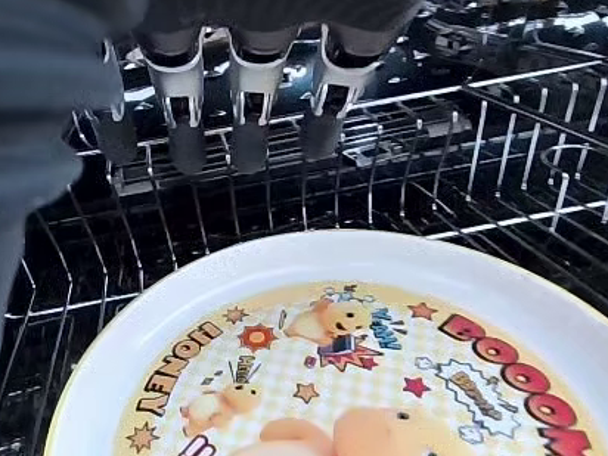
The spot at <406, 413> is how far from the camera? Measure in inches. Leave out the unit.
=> 7.6
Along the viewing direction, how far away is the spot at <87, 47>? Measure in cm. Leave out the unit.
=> 6.9
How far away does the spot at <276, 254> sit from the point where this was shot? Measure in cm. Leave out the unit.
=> 22.1
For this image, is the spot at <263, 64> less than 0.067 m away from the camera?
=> No
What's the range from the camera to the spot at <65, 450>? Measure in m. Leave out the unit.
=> 0.161
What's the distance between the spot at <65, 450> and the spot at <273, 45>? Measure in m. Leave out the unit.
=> 0.159
